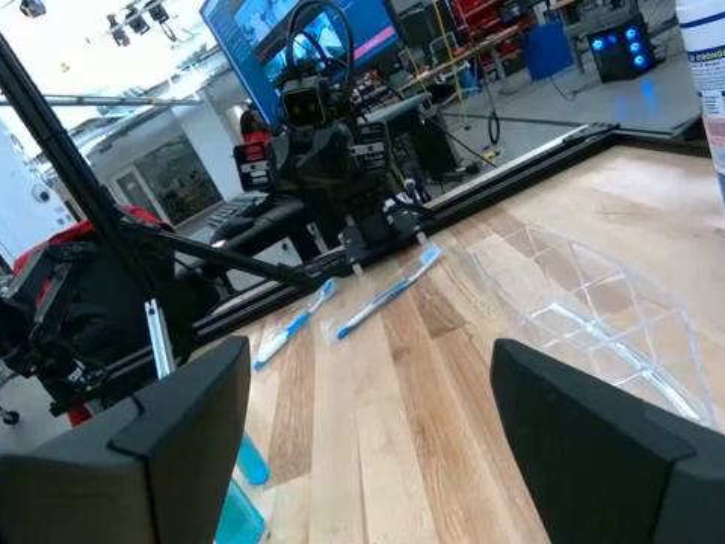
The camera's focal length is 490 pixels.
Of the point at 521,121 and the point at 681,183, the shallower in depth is the point at 681,183.
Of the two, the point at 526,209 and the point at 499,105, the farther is the point at 499,105.
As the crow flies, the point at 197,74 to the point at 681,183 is 5.4 metres.
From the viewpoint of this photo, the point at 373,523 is 0.3 metres away.
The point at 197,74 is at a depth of 5.1 metres.
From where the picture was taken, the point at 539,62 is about 5.8 metres away.
